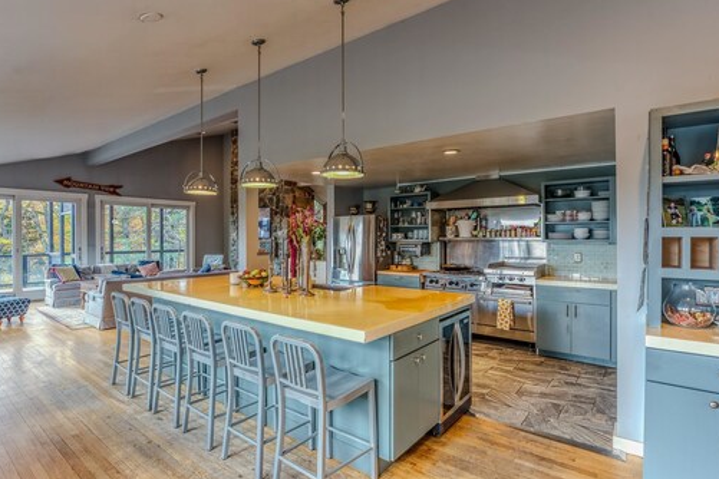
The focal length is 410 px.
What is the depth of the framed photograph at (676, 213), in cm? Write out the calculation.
Edge pixels: (675, 198), (675, 226)
Physical span: about 16.7 cm
Apparent span = 226 - 198 = 28 px
Distance from the camera = focal length * physical span / apparent span = 410 * 16.7 / 28 = 244.5 cm
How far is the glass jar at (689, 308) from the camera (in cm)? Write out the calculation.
Edge pixels: (662, 306), (715, 307)
Physical span: about 31.0 cm
Apparent span = sqrt((715 - 662)^2 + (307 - 306)^2) = 53 px
Distance from the camera = focal length * physical span / apparent span = 410 * 31.0 / 53 = 239.8 cm
